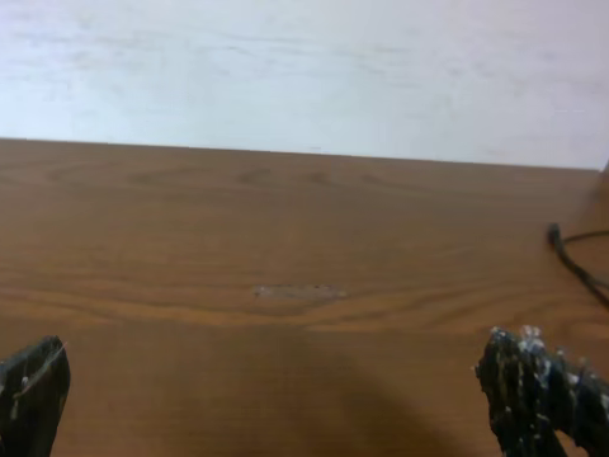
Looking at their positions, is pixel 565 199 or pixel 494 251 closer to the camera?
pixel 494 251

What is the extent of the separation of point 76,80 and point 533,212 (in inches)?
24.30

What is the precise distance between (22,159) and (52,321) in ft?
1.06

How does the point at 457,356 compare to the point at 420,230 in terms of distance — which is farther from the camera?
the point at 420,230

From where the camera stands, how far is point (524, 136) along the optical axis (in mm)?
642

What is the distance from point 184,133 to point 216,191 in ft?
0.46

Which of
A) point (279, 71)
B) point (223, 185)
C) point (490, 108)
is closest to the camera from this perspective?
point (223, 185)

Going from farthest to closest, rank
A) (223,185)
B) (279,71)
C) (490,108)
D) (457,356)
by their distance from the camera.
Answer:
(490,108) → (279,71) → (223,185) → (457,356)

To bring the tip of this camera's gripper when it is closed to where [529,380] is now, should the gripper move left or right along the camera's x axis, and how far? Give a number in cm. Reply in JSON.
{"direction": "right", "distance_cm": 5.1}

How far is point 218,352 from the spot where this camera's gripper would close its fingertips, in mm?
217

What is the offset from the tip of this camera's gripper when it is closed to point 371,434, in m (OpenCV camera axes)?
(0.050, 0.094, 0.167)

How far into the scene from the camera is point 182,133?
1.905 ft

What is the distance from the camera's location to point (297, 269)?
38.7 centimetres

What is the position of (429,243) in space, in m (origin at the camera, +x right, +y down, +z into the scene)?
(0.131, 0.015, 0.451)

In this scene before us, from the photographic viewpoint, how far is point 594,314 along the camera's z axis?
1.267 ft

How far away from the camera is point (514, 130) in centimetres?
63.4

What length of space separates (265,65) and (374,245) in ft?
0.94

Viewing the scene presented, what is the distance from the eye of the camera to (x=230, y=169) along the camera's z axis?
54.7 centimetres

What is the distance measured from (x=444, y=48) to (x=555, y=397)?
0.57m

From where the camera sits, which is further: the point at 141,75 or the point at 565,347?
the point at 141,75

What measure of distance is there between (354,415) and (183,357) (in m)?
0.12

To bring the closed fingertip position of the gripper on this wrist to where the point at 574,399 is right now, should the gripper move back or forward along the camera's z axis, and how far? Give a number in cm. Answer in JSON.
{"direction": "back", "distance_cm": 2.4}

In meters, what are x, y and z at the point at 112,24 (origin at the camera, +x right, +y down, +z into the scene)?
(-0.244, -0.258, 0.497)

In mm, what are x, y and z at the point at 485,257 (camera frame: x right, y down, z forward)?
(185, 29, 442)

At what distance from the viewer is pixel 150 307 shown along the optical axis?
0.32 m

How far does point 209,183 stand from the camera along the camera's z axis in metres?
0.51

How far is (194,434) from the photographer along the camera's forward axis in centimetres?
24.5
